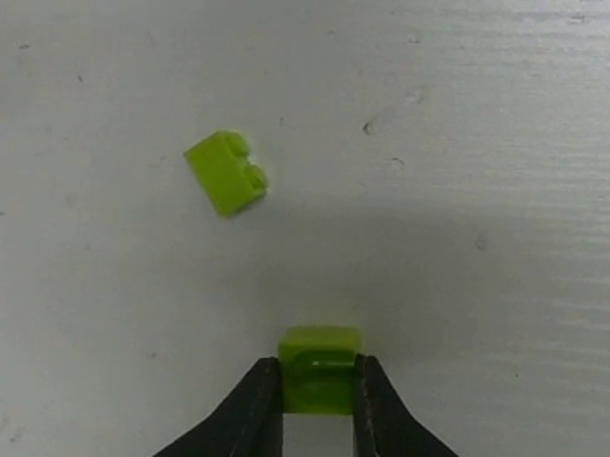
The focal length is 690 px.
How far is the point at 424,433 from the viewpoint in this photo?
0.314ft

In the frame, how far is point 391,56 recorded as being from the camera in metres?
0.141

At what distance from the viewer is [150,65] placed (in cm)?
15.6

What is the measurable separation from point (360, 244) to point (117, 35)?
0.071 meters

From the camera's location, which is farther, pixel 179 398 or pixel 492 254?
pixel 179 398

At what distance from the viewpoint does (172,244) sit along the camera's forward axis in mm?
160

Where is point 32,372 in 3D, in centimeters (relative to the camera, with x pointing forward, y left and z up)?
(17.5, 6.9, -3.7)

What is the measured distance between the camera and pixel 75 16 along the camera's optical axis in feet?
0.521

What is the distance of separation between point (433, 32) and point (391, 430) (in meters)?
0.081

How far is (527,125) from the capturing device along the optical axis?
0.136 m

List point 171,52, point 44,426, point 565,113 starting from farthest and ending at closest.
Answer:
point 44,426 → point 171,52 → point 565,113

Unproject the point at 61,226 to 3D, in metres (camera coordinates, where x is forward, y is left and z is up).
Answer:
(0.167, 0.058, 0.000)

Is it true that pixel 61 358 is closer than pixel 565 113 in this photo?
No

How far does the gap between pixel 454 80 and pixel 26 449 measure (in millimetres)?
140

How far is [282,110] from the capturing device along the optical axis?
14.9 centimetres

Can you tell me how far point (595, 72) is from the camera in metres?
0.132

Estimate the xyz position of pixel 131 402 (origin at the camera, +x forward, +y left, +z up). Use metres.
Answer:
(0.168, 0.043, -0.043)

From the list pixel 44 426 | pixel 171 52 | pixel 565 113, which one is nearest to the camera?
pixel 565 113

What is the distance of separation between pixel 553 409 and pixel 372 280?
0.047 metres

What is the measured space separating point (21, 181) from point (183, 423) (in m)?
0.069

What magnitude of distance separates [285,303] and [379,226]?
0.090 ft

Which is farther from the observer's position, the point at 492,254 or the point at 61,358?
the point at 61,358

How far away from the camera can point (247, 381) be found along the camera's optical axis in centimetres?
12.5
